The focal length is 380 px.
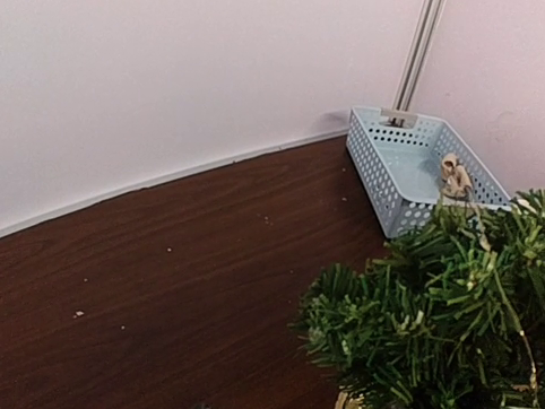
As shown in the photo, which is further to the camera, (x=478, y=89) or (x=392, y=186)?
(x=478, y=89)

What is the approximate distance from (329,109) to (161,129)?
0.353 meters

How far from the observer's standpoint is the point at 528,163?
66.0cm

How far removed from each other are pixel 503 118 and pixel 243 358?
0.694m

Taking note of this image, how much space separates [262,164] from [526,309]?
54.1 centimetres

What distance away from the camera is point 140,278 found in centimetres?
42.1

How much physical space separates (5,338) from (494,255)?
445 mm

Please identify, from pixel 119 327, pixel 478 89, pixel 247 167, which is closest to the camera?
pixel 119 327

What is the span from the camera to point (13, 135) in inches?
16.20

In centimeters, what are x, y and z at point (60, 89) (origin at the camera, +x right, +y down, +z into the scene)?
(-27.2, -14.9, 42.3)

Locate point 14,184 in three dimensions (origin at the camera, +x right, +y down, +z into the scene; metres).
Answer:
(-0.360, -0.032, 0.446)

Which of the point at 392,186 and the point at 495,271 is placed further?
the point at 392,186

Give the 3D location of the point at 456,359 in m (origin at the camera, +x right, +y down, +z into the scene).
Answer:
(0.075, 0.063, 0.133)

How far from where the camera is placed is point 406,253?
0.627 feet

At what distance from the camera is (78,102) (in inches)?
17.65

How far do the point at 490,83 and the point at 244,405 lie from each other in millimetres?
752

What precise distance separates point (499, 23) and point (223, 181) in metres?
0.635

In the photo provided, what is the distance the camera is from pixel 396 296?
0.505 feet

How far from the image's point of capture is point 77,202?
520 mm

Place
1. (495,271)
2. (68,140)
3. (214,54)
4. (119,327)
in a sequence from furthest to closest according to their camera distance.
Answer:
(214,54) > (68,140) > (119,327) > (495,271)

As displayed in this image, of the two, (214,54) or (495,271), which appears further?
(214,54)

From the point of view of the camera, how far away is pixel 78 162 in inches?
19.54

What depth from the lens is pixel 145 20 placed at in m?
0.440
